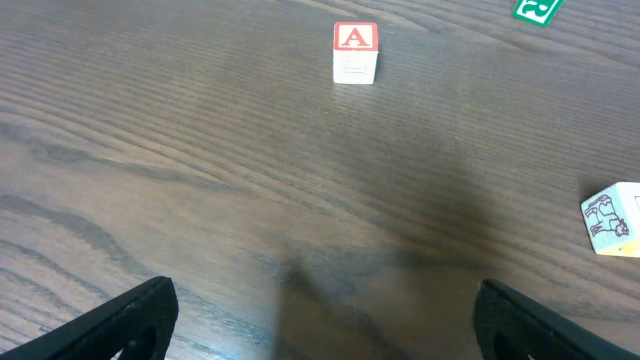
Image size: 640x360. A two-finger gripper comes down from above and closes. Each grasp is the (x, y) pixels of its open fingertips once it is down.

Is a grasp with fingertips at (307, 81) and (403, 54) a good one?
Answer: Yes

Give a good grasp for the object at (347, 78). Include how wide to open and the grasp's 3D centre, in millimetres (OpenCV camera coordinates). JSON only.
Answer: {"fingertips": [[318, 61], [389, 64]], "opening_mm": 52, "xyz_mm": [24, -87, 241]}

